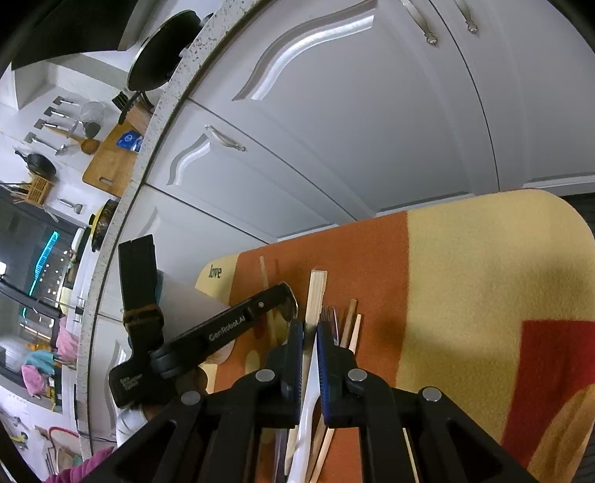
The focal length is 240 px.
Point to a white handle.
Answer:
[304,419]

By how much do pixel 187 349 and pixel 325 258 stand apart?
0.15 metres

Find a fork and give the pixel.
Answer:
(328, 316)

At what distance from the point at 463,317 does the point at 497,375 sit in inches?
1.83

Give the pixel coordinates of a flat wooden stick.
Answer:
[316,295]

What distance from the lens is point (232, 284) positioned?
0.35 metres

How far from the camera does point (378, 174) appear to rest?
52.8 centimetres

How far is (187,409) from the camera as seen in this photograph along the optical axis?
55 millimetres

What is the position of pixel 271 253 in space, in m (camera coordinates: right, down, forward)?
(-0.033, 0.015, 0.304)

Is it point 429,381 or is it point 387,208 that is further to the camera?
point 387,208

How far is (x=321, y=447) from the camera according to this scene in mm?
138

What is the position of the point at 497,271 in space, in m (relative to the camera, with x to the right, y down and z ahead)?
(0.128, 0.015, 0.114)

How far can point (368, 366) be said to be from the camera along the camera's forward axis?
0.503 feet

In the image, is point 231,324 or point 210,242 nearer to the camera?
point 231,324

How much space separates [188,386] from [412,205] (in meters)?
0.65

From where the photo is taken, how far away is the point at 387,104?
34.9 cm

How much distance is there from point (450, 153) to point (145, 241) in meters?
0.53

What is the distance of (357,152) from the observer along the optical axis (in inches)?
18.89

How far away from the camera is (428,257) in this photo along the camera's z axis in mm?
157

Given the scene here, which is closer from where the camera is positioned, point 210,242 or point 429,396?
point 429,396
